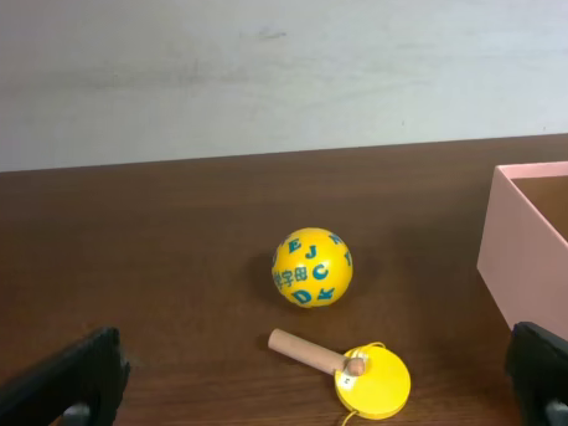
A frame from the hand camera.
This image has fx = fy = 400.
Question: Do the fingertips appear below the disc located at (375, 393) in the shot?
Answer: No

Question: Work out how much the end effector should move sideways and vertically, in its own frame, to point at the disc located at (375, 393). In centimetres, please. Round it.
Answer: Right: 4 centimetres / down: 15 centimetres

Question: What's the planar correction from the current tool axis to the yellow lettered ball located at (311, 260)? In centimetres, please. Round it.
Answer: Left: 1 centimetre / down: 11 centimetres

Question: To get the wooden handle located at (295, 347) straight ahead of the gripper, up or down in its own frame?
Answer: Down

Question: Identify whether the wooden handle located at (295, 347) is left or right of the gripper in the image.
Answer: Left

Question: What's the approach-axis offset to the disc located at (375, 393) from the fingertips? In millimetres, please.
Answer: About 106 millimetres

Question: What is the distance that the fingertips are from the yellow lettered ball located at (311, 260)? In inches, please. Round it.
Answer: About 9 inches

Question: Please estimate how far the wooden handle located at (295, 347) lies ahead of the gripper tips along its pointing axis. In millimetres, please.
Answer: About 141 millimetres

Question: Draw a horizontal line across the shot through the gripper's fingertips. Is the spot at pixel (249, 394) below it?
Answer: Yes

